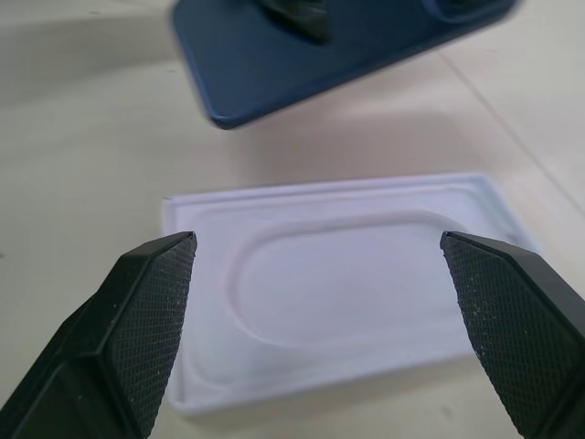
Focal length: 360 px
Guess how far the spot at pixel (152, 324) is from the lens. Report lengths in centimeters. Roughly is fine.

Looks like 7 cm.

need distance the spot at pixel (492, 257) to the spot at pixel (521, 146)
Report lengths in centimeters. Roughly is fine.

Roughly 23 cm in a straight line.

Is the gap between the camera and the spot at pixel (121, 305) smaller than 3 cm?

no

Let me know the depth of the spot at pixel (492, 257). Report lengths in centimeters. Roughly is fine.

The depth is 8 cm.

